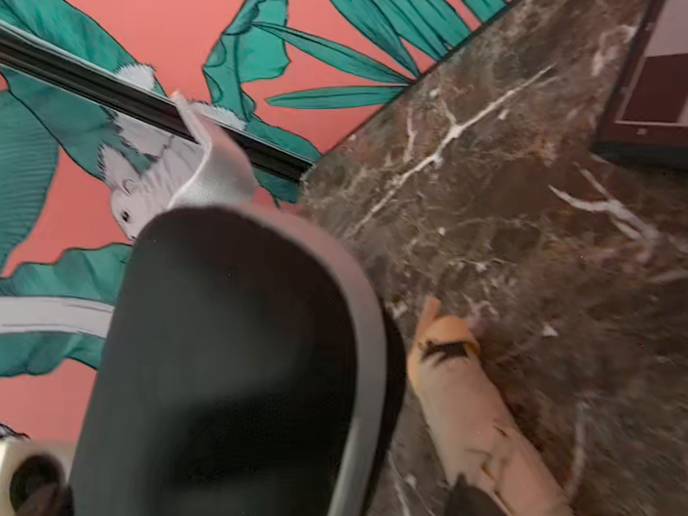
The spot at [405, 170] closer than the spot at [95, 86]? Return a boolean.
true
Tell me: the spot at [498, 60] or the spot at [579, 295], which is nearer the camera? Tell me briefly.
The spot at [579, 295], I think.
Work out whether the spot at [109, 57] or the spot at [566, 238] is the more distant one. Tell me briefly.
That would be the spot at [109, 57].
